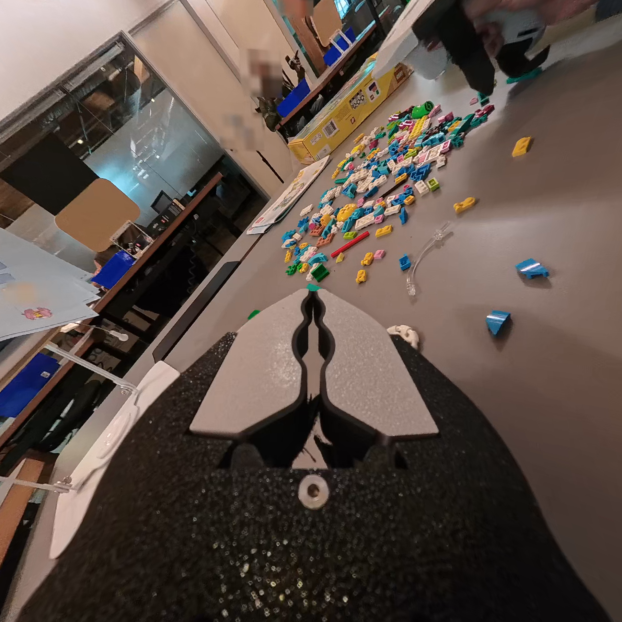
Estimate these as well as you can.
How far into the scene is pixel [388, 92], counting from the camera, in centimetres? 56.6 centimetres
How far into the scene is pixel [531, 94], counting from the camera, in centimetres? 24.0 centimetres
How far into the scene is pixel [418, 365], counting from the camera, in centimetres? 8.3 centimetres
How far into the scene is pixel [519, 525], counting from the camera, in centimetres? 4.9 centimetres
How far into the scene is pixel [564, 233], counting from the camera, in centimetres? 14.3 centimetres
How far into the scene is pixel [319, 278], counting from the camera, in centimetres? 28.0 centimetres
